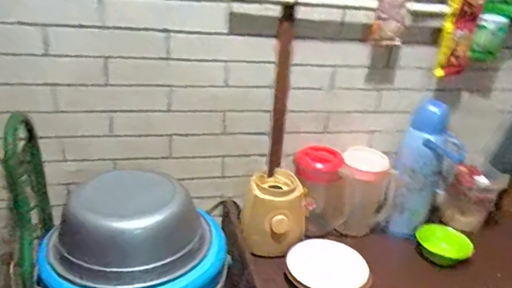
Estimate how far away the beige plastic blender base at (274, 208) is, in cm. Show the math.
Endpoints: (278, 168), (278, 257)
Actual size ≈ 23.5 cm
Size in the image = 257 - 168 = 89 px
Focal length ≈ 460 px
Depth = focal length * actual size / size in the image = 460 * 23.5 / 89 = 121.5 cm
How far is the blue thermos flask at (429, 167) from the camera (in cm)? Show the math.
Endpoints: (447, 106), (390, 235)
Actual size ≈ 39.6 cm
Size in the image = sqrt((447 - 390)^2 + (235 - 106)^2) = 141 px
Depth = focal length * actual size / size in the image = 460 * 39.6 / 141 = 129.2 cm
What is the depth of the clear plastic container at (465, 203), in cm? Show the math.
Endpoints: (479, 169), (453, 229)
Actual size ≈ 20.3 cm
Size in the image = sqrt((479 - 453)^2 + (229 - 169)^2) = 65 px
Depth = focal length * actual size / size in the image = 460 * 20.3 / 65 = 143.7 cm
